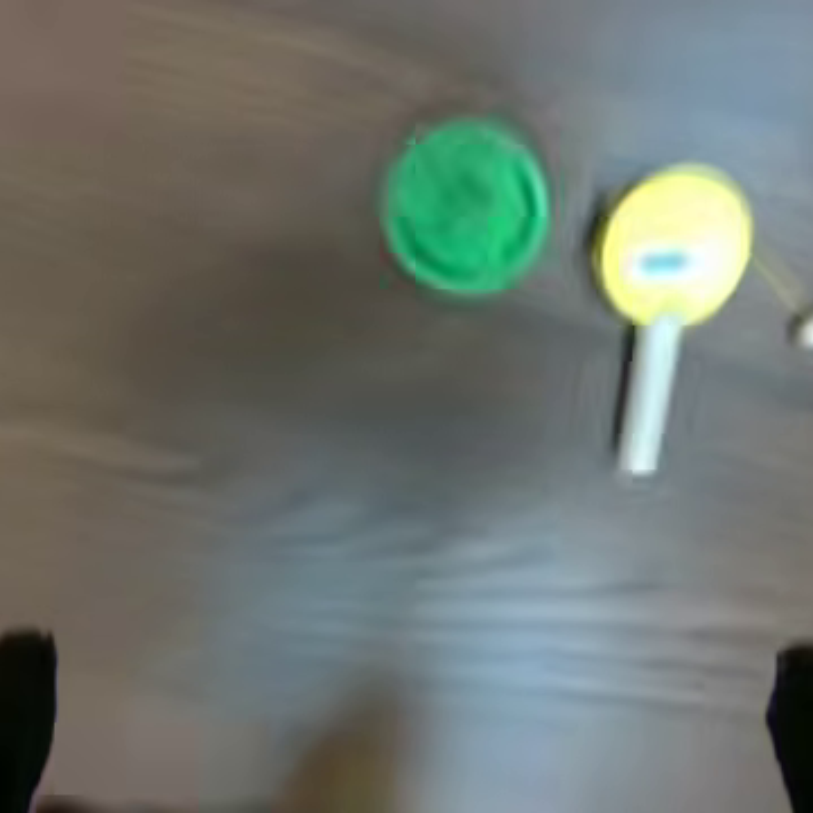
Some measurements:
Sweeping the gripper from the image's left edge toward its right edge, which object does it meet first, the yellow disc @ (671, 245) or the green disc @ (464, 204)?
The green disc
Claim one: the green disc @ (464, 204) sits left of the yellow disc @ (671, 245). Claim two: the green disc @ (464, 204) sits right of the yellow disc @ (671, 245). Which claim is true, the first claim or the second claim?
The first claim
